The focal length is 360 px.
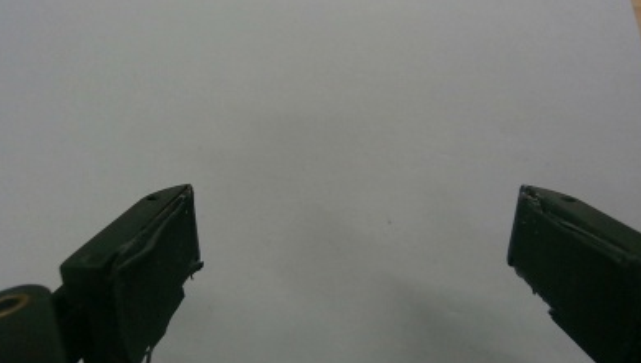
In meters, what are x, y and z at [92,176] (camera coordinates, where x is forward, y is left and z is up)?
(0.154, 0.099, 0.002)

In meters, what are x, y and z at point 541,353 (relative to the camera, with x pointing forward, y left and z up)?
(0.119, -0.074, -0.058)

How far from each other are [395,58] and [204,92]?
105 millimetres

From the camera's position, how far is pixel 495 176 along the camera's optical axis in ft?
0.515

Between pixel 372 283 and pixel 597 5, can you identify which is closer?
pixel 372 283

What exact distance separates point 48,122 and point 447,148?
0.624 feet

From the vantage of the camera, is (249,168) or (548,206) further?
(249,168)

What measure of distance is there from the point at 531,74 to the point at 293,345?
0.605ft

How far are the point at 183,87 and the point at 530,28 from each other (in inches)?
8.13

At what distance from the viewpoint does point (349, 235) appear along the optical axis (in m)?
0.141

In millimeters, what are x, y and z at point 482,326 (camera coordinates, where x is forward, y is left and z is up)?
(123, -56, -50)

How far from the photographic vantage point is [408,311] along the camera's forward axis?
12.6 centimetres

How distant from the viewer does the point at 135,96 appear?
0.180 m

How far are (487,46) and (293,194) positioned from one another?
0.147 meters

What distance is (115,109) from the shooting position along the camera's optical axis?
17.6 centimetres

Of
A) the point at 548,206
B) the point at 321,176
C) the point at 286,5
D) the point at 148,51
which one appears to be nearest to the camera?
the point at 548,206

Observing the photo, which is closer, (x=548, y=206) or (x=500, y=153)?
(x=548, y=206)

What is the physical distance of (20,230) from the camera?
5.52 inches

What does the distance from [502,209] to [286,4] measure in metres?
0.174

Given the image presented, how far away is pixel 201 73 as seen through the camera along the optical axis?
0.190 meters

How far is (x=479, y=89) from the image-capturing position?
186 mm

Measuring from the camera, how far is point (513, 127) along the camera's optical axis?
173mm

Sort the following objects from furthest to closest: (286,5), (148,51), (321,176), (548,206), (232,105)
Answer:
(286,5)
(148,51)
(232,105)
(321,176)
(548,206)
